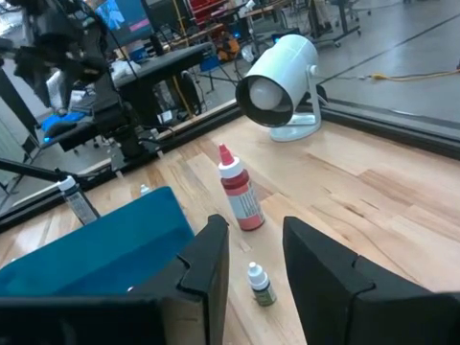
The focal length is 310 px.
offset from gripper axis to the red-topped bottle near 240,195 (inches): 0.2 right, 4.0 down
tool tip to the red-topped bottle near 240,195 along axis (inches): 9.8
